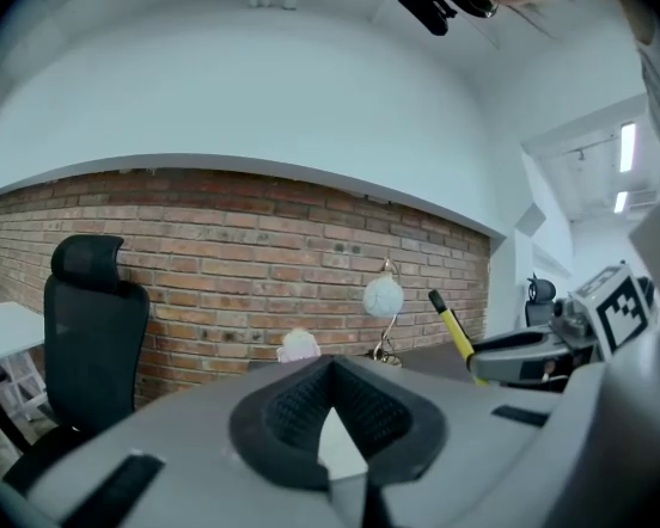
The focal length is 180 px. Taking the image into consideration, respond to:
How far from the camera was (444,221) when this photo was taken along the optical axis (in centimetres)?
87.7

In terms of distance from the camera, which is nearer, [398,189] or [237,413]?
[237,413]

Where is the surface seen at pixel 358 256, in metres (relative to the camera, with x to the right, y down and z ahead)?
(0.112, -0.031, 0.713)

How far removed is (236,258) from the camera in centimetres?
58.0

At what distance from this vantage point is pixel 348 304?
2.262ft

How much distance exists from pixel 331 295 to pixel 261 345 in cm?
31.5

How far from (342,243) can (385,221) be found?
23.0 centimetres

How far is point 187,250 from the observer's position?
20.88 inches

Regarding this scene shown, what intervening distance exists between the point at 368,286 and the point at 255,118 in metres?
0.674

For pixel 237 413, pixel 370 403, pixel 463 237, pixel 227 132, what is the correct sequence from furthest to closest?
pixel 463 237
pixel 227 132
pixel 370 403
pixel 237 413

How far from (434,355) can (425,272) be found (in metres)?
0.387

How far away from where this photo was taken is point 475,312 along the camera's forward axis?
0.936 metres

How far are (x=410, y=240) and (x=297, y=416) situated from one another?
84.9 centimetres

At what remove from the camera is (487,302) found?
985 mm

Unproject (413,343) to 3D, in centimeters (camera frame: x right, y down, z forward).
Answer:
(39.6, 38.0, 77.3)

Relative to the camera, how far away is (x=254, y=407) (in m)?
0.047

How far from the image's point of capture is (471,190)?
0.791 meters

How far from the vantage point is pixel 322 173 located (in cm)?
56.4

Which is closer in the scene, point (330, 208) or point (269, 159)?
point (269, 159)

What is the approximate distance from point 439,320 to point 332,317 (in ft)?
1.932

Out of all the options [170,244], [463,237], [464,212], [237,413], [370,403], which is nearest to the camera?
[237,413]

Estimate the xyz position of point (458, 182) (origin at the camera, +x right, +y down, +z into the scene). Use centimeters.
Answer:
(64.9, -41.9, 75.5)

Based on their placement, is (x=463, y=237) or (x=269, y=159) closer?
(x=269, y=159)
